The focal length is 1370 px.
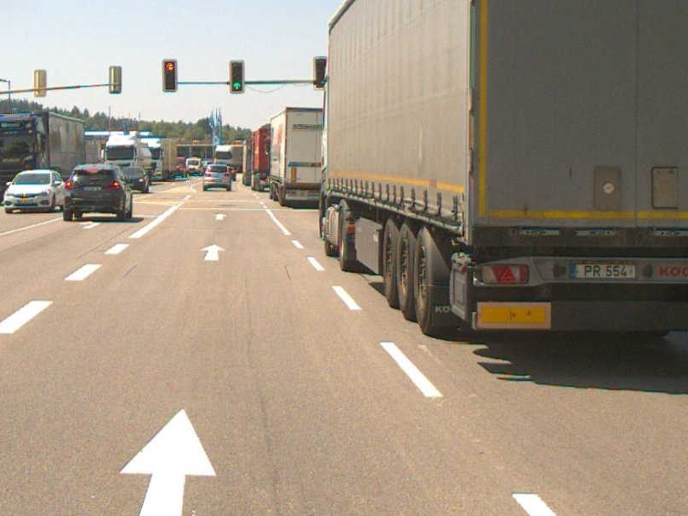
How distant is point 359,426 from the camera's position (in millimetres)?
8579

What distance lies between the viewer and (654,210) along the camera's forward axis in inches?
412

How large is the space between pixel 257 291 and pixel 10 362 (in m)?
6.96

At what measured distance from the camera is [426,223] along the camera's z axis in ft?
47.2

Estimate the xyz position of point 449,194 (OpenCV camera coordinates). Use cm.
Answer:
(87, -51, 1155)

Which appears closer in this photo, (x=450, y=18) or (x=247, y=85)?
(x=450, y=18)

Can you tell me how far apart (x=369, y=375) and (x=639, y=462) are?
336 cm

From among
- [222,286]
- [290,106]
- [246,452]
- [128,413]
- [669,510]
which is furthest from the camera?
[290,106]

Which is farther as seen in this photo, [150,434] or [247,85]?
[247,85]

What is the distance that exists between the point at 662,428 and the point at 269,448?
8.54ft

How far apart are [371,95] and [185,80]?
139 ft

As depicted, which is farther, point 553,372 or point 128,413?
point 553,372

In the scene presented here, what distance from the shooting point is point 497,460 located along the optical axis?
7691mm

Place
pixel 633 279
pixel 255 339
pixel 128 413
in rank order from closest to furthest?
pixel 128 413 < pixel 633 279 < pixel 255 339

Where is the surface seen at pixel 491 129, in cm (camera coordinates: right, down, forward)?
(108, -90, 1022)

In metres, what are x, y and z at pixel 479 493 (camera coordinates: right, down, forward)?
(0.66, 1.10, 6.93)

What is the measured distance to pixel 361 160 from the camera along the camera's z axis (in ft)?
62.4

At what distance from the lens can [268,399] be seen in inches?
373

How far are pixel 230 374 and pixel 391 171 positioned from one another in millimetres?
5871

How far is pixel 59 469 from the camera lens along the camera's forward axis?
708cm

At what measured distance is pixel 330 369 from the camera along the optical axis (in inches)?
437

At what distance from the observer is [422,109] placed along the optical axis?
13.4 m

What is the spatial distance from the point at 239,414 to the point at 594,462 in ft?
7.79
